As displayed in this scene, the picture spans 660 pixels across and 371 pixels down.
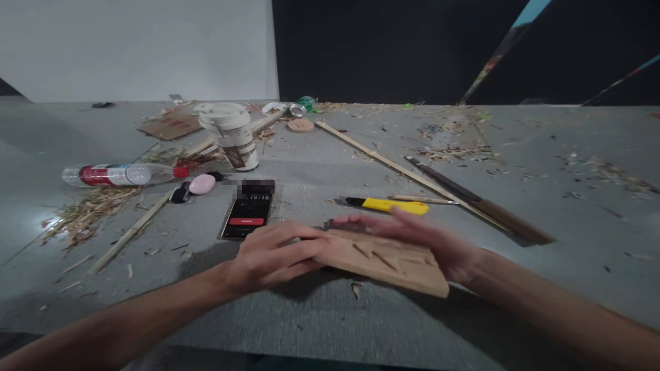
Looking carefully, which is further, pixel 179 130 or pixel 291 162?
pixel 179 130

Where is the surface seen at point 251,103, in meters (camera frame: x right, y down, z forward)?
(-0.326, -0.456, 0.672)

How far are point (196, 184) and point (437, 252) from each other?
43.0cm

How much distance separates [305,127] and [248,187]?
13.39 inches

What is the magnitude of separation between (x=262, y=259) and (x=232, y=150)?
27.1 cm

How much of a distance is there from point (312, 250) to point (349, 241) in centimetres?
5.6

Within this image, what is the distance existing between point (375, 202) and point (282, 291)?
24.7 centimetres

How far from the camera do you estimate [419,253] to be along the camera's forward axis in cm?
21.0

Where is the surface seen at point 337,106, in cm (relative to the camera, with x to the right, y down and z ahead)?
(2.7, -42.5, 71.4)

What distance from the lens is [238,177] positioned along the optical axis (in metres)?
0.385

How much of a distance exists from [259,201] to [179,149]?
0.351m

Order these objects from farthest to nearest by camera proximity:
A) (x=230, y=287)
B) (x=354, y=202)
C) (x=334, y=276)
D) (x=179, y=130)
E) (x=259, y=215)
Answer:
(x=179, y=130), (x=354, y=202), (x=259, y=215), (x=334, y=276), (x=230, y=287)

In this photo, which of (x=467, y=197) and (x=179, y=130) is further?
(x=179, y=130)

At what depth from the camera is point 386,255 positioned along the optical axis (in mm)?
197

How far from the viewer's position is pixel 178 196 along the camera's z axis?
0.319m

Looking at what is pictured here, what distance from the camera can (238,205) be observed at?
0.327 metres

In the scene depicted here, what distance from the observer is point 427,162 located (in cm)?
50.0

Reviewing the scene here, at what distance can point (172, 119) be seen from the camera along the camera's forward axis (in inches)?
20.90

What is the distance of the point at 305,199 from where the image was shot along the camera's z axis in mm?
368

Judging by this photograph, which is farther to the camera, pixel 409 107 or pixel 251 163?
pixel 409 107

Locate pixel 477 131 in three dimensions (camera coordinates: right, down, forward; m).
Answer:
(0.464, -0.229, 0.643)

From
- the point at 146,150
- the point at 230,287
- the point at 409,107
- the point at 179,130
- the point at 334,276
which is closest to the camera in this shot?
the point at 230,287

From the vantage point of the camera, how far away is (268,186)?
1.236 feet
